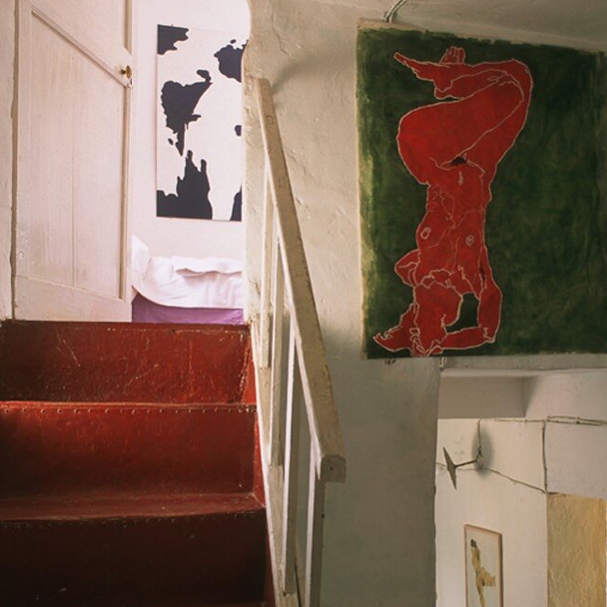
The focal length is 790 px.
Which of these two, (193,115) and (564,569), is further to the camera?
(193,115)

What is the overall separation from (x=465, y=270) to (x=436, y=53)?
2.26 feet

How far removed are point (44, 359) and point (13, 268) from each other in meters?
0.40

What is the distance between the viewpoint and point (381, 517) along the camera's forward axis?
92.6 inches

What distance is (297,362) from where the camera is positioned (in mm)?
1557

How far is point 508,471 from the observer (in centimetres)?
424

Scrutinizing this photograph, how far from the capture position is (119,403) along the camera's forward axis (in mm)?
2101

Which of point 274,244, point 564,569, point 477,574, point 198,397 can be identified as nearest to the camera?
point 274,244

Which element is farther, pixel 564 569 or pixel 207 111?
pixel 207 111

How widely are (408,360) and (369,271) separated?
0.98ft

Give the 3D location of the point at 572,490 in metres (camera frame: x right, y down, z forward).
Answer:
(1.29, 0.90, 3.64)

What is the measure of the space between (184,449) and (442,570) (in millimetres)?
3661

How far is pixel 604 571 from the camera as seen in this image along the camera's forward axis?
3.87 meters

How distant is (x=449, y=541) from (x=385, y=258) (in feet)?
10.5

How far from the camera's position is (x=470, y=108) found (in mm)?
2547

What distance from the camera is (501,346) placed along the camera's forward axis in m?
2.49

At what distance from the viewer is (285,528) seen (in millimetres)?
1548

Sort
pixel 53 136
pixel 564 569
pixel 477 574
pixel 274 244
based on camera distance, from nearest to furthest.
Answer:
1. pixel 274 244
2. pixel 53 136
3. pixel 564 569
4. pixel 477 574

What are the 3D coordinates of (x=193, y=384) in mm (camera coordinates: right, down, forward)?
(-330, 247, 2382)

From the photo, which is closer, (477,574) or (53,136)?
(53,136)

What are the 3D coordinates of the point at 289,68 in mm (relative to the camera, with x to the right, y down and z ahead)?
(-38, -708, 2480)

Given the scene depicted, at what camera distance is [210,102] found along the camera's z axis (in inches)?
211

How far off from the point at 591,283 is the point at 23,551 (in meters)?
1.88
